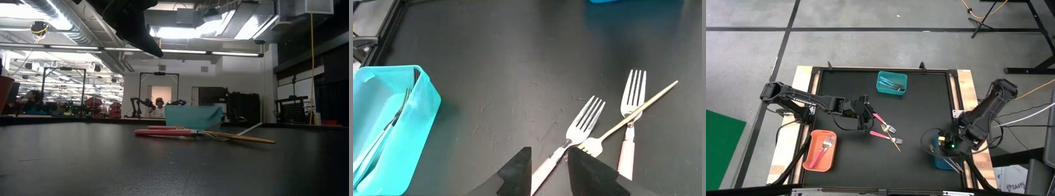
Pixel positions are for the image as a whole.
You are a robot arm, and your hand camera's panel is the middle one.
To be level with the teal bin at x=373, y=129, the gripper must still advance 0.23 metres.
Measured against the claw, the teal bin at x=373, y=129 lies left.
